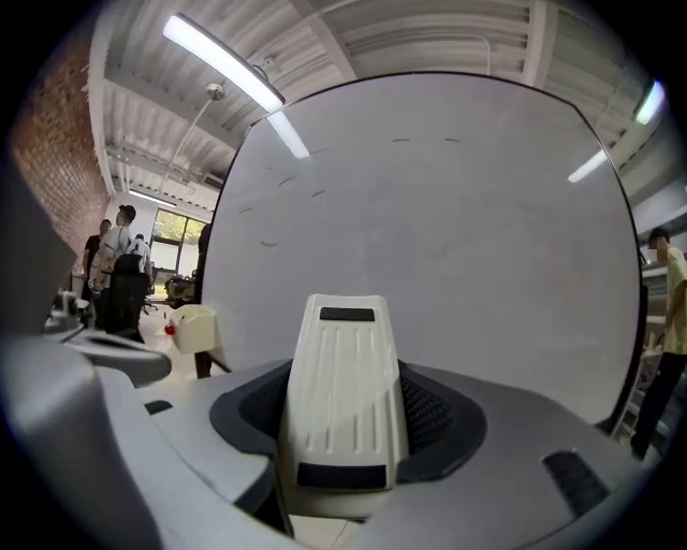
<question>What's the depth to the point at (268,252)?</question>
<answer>0.316 meters</answer>
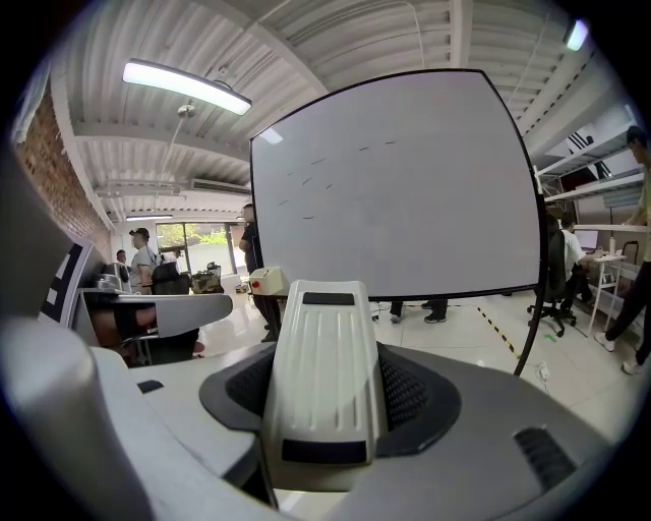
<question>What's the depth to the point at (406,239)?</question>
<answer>0.465 meters</answer>
